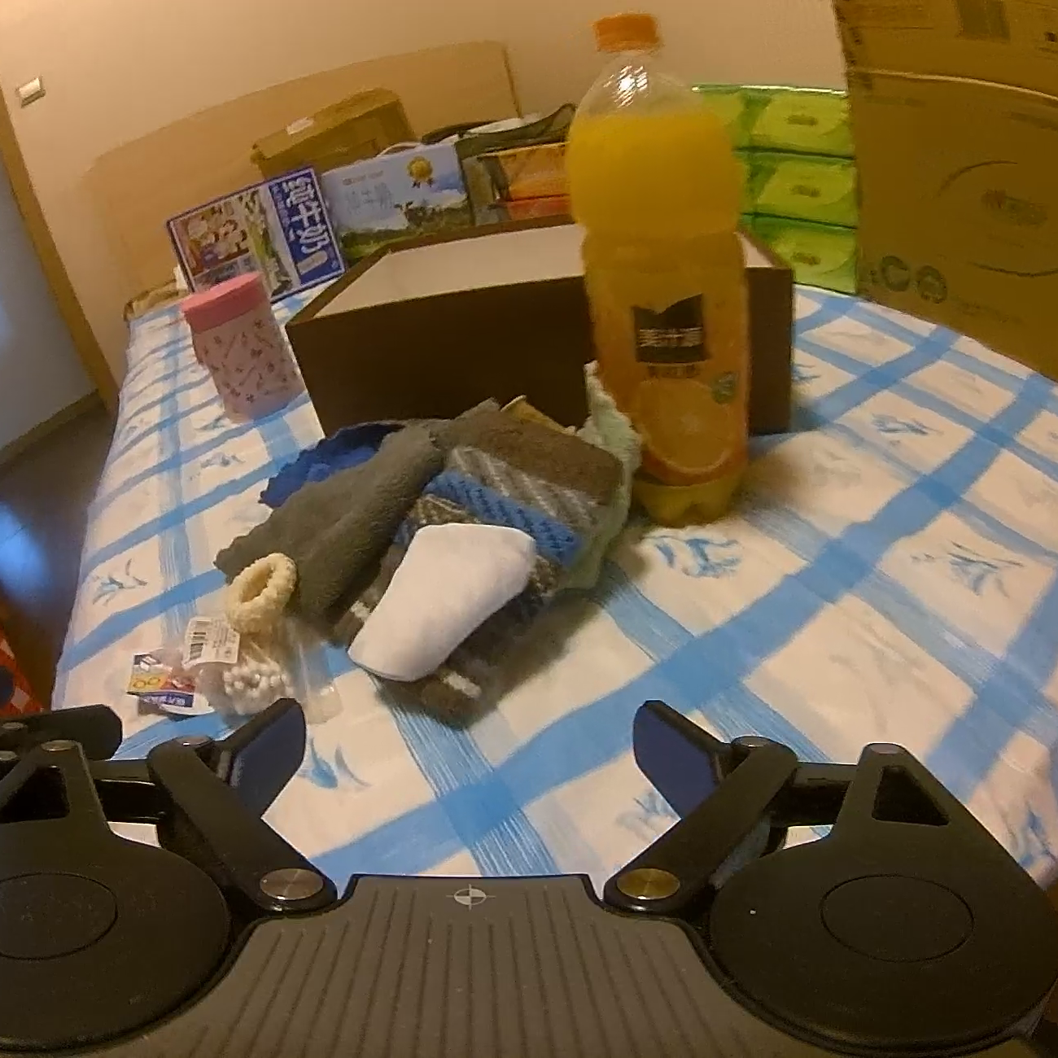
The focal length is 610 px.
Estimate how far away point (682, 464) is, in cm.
31.2
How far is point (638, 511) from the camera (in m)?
0.349
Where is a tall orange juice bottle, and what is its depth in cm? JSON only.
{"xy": [666, 277], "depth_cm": 25.2}
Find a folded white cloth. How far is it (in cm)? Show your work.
Pixel: (448, 597)
Edge pixels: (399, 682), (492, 526)
Size in the image = √((492 - 399)² + (682 - 526)²) = 182 px
True size ≈ 7.8 cm
Distance from the camera = focal length × true size / size in the image = 610 × 7.8 / 182 = 26.1 cm
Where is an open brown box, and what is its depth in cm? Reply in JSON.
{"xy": [455, 341], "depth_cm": 37.9}
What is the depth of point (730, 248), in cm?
24.5
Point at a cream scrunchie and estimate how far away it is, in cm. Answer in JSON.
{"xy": [263, 592], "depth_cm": 30.0}
